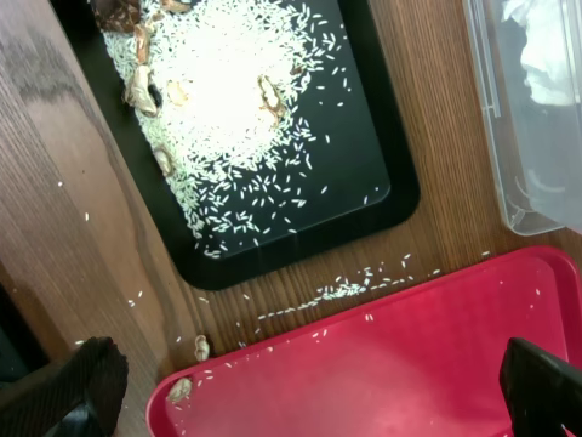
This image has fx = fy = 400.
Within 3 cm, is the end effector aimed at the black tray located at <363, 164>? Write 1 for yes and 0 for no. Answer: 0
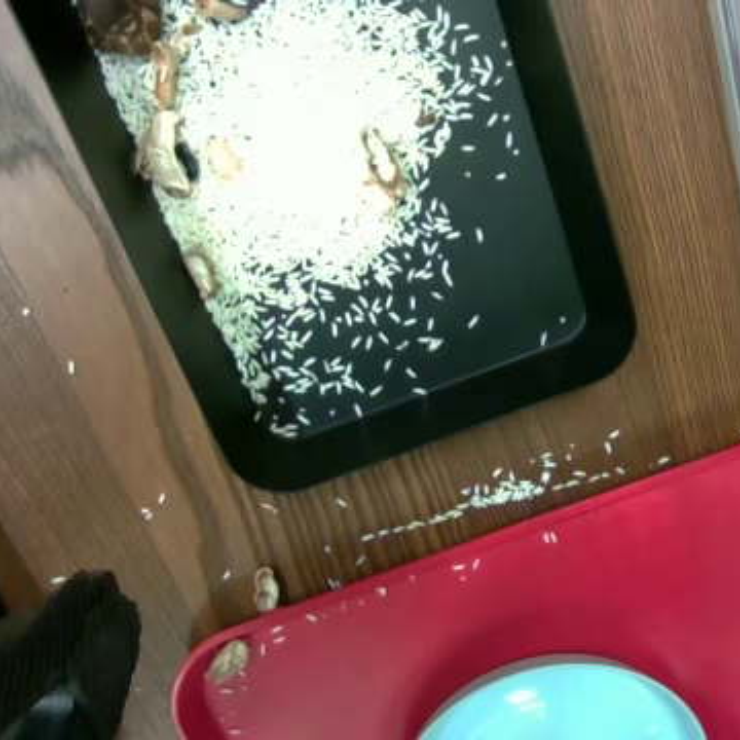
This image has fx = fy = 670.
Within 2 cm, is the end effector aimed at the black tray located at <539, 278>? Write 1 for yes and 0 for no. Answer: 0
